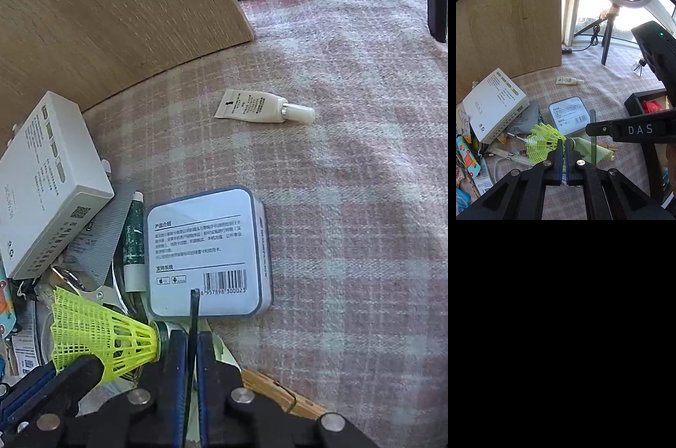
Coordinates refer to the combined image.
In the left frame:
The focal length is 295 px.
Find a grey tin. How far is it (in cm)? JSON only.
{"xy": [207, 254], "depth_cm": 15.3}
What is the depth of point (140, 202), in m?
0.199
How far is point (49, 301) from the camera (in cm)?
25.3
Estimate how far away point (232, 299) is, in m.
0.145
